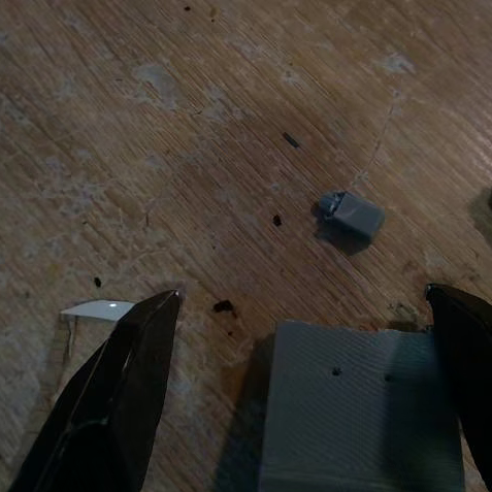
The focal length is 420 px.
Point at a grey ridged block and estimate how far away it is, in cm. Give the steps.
Pixel: (362, 422)
Edges: (268, 408), (452, 408)
Apparent size = 452 − 268 = 184 px
True size ≈ 4.1 cm
Distance from the camera = focal length × true size ÷ apparent size = 420 × 4.1 ÷ 184 = 9.4 cm
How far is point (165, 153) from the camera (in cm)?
13.0
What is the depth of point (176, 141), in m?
0.13
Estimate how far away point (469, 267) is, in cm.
12.3
